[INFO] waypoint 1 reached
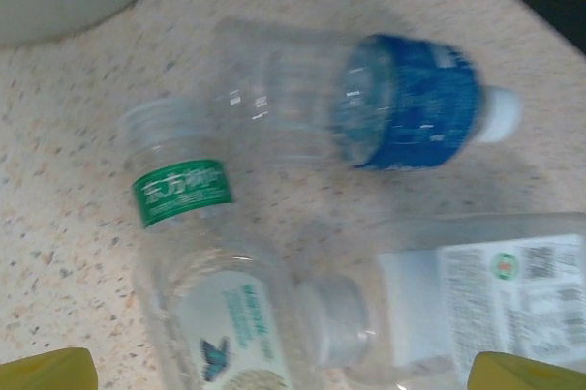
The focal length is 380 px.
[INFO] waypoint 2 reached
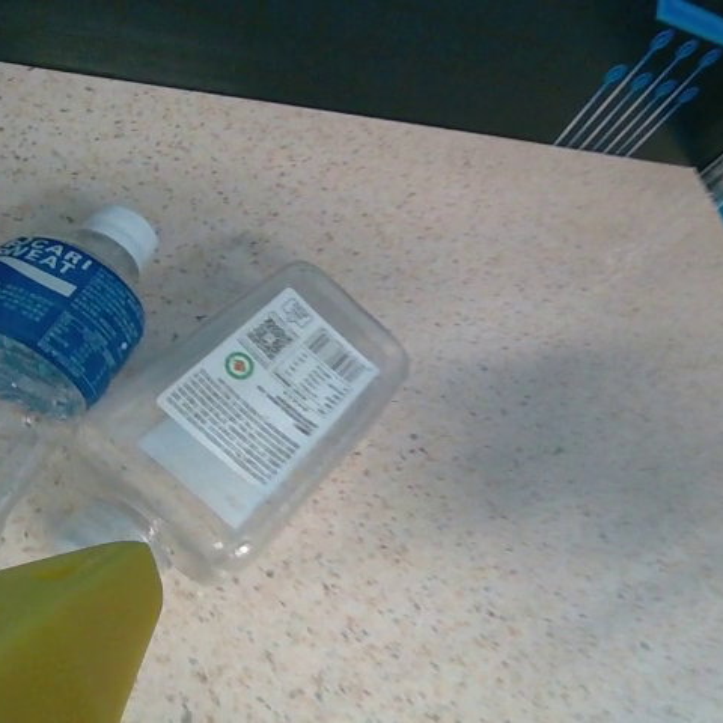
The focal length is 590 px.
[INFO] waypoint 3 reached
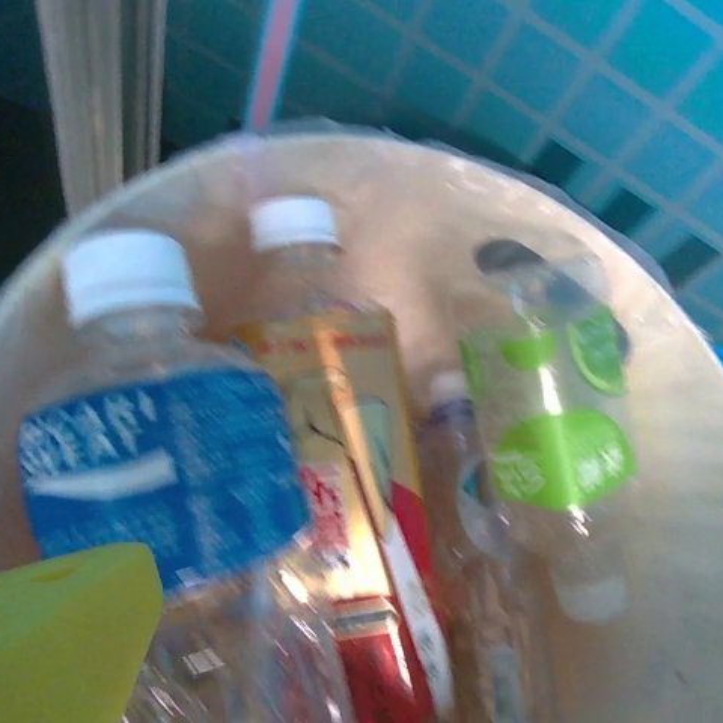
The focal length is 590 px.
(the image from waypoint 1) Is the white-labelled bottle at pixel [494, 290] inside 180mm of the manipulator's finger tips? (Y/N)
Y
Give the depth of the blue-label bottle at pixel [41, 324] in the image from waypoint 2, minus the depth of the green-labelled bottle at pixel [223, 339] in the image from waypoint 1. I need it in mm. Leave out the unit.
84
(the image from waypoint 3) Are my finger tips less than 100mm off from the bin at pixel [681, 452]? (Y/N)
N
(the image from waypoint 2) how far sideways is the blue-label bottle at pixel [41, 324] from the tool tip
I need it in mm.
148 left
